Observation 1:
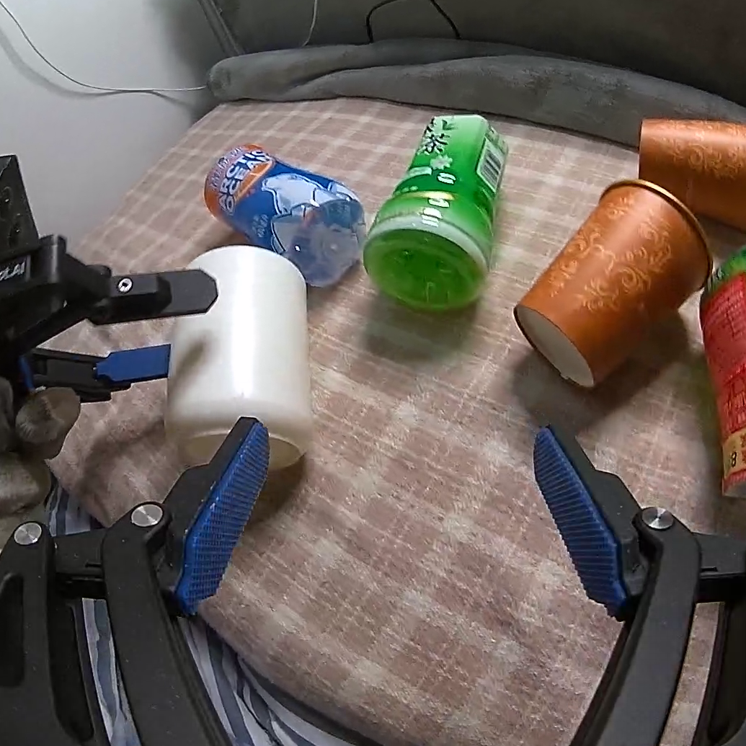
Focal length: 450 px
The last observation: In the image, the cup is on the right.
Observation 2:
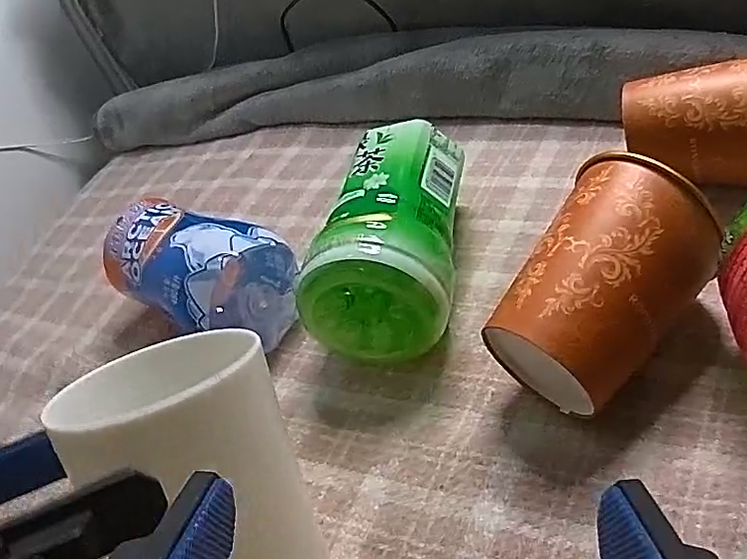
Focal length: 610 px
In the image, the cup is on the right.
